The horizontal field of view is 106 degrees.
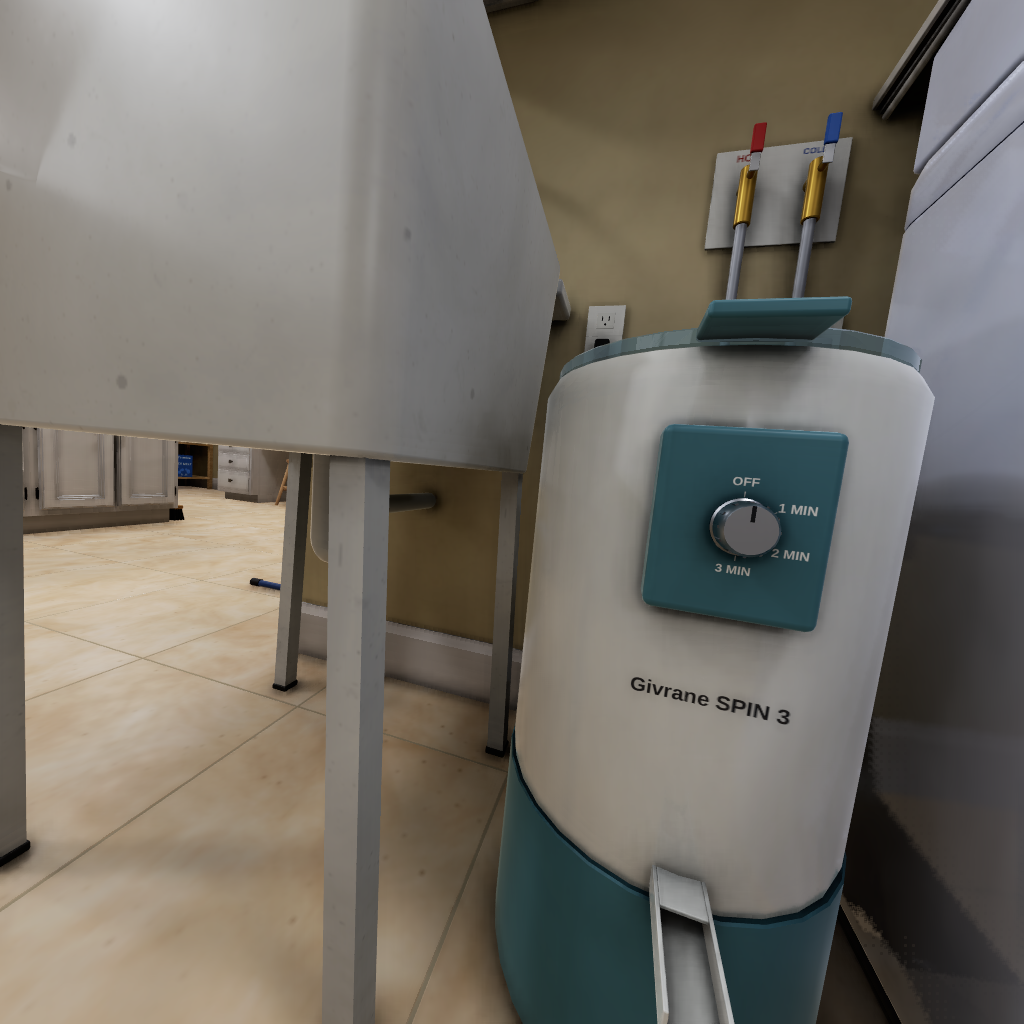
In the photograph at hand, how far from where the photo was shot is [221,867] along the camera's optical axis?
47.8cm

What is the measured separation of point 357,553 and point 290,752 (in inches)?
24.41

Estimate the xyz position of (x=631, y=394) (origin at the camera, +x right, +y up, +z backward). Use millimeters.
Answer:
(86, 85, -278)

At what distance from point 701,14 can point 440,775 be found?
1392mm

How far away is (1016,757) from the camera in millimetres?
300

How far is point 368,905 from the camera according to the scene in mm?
317

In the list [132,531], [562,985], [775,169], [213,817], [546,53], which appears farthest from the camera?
[132,531]

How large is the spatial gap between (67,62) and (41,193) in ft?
0.303

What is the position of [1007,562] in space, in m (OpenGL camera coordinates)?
(0.418, -0.043, -0.325)

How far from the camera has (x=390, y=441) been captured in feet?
0.890

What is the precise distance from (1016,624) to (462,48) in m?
0.607

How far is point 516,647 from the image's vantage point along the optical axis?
0.853 meters

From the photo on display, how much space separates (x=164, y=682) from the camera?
83.3 cm

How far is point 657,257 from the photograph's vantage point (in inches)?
28.33

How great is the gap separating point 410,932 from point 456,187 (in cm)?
73.2

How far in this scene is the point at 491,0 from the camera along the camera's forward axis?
754mm

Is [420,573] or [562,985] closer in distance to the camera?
[562,985]

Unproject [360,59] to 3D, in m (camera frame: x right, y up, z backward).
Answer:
(-0.086, 0.258, -0.219)

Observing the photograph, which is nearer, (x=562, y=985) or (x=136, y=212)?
(x=136, y=212)

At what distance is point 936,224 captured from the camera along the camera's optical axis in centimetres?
45.4

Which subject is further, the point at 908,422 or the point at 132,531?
the point at 132,531

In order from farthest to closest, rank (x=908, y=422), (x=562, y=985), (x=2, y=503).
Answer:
1. (x=2, y=503)
2. (x=562, y=985)
3. (x=908, y=422)

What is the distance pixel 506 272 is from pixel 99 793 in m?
0.907
